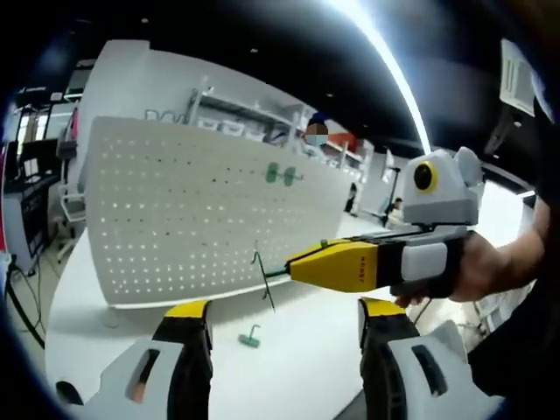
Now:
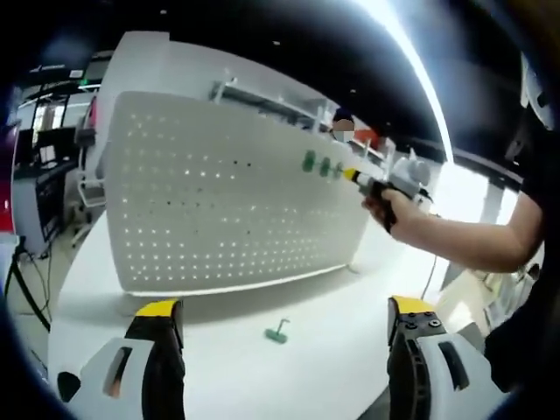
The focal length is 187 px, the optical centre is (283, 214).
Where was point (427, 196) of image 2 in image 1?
moved
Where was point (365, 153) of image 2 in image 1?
[342, 156]
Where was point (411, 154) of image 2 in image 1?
[388, 155]
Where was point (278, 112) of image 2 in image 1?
[255, 119]
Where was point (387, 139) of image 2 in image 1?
[364, 141]
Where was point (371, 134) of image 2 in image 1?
[348, 137]
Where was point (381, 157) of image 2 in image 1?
[359, 159]
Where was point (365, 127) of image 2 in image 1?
[342, 130]
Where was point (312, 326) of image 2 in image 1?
[285, 331]
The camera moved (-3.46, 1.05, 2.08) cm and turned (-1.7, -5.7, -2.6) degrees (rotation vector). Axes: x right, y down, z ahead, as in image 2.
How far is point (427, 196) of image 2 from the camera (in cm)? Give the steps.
Match in image 1: it moved, so can't triangulate
Depth by eye ~ 28.0 cm
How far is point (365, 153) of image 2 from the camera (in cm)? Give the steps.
Match in image 1: (342, 156)
Lens distortion: too large to triangulate
Depth by eye ~ 342.7 cm
